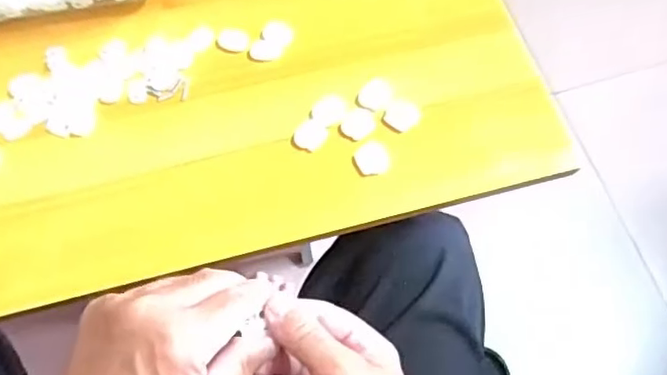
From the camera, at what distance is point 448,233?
18.45 inches

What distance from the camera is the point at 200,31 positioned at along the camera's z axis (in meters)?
0.459

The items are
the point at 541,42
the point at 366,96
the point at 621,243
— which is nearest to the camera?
the point at 366,96

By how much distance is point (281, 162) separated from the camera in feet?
1.405

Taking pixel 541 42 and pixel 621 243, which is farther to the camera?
pixel 541 42

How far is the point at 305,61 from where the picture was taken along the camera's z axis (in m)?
0.453

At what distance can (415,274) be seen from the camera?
0.445 metres

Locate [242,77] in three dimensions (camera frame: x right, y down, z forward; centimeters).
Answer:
(-6.8, -8.2, 44.6)

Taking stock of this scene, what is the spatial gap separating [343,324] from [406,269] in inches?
3.97

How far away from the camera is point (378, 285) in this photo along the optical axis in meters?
0.452

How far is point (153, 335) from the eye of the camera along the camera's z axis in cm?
28.7

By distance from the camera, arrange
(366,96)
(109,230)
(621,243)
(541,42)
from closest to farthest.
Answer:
(109,230), (366,96), (621,243), (541,42)

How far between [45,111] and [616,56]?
1107 millimetres

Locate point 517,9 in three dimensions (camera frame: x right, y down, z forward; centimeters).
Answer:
(40.6, -39.6, 134.6)

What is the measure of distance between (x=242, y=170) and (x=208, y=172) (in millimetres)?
24

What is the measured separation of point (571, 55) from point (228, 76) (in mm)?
1039

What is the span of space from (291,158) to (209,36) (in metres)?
0.119

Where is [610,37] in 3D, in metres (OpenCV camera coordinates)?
(0.549, -0.299, 1.218)

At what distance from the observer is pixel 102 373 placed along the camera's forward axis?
29.4 centimetres

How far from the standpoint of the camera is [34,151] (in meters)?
0.421

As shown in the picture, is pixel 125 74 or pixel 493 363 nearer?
pixel 125 74

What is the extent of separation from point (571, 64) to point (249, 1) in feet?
3.284

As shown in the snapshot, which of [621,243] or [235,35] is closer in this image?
[235,35]
